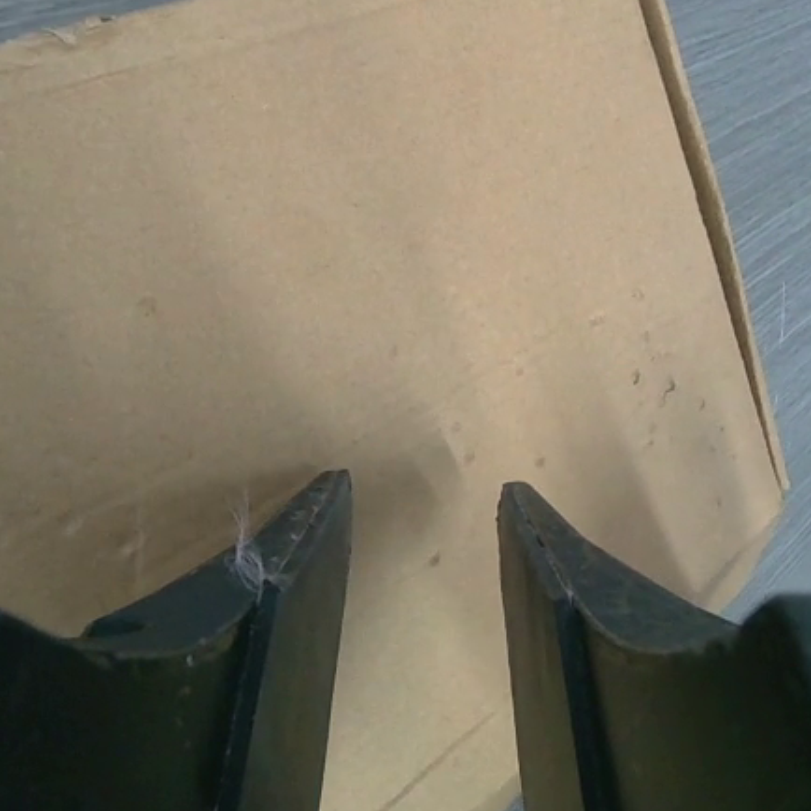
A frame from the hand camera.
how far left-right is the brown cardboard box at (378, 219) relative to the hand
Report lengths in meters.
0.010 m to the left
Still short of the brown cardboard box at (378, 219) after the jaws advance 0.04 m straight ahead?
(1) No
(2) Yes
2
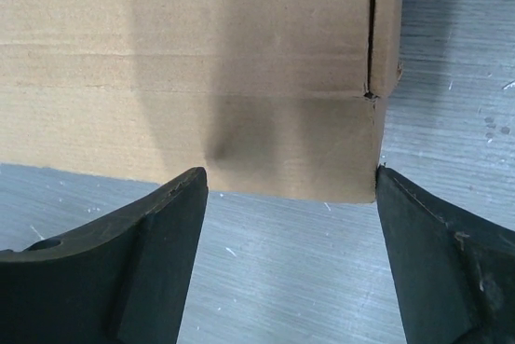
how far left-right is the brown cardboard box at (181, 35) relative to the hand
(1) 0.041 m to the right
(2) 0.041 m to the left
2
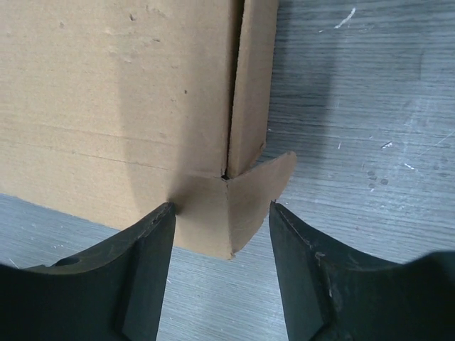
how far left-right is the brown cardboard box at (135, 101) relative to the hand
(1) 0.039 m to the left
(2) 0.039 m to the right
1
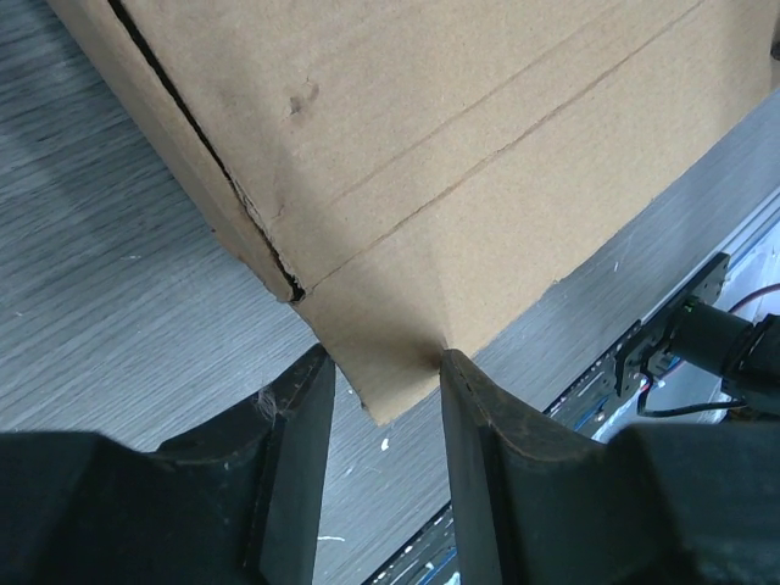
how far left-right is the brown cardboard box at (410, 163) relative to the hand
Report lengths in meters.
0.007 m to the right
